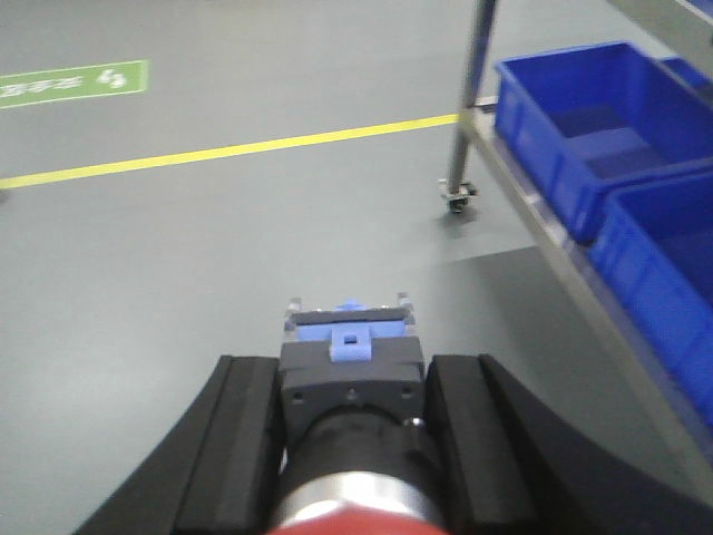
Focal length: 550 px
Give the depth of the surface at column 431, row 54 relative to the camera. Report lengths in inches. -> That's 96 inches.
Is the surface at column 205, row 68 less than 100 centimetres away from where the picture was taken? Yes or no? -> No.
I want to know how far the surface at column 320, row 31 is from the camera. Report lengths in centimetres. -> The camera is 259 centimetres from the surface at column 320, row 31.
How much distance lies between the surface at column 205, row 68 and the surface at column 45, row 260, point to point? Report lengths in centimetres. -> It comes to 114 centimetres.
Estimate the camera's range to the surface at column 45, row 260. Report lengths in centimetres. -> Roughly 159 centimetres.
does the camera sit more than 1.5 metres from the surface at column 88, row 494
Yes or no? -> No.
